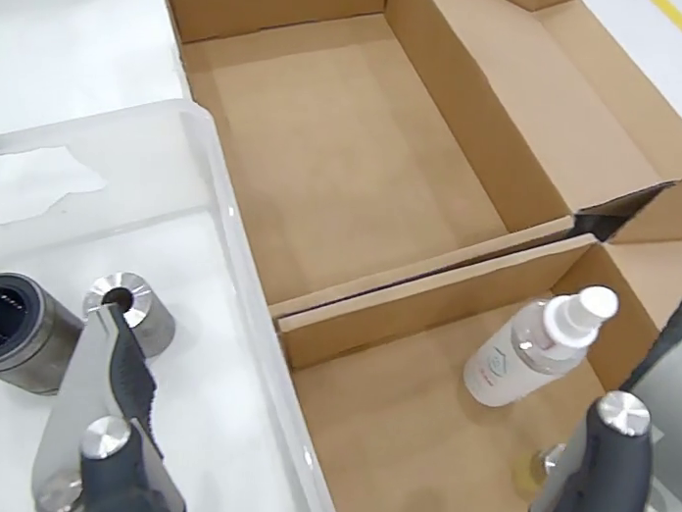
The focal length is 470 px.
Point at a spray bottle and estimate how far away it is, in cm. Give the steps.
Pixel: (530, 353)
Edge pixels: (515, 315), (568, 372)
Apparent size = sqrt((568 - 515)^2 + (372 - 315)^2) = 78 px
Real size: about 3.9 cm
Distance from the camera = focal length * real size / apparent size = 470 * 3.9 / 78 = 23.5 cm
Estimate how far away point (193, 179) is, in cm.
33.0
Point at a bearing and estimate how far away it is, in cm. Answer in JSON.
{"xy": [6, 345], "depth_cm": 23.3}
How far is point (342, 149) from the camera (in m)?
0.395
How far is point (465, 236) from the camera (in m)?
0.369
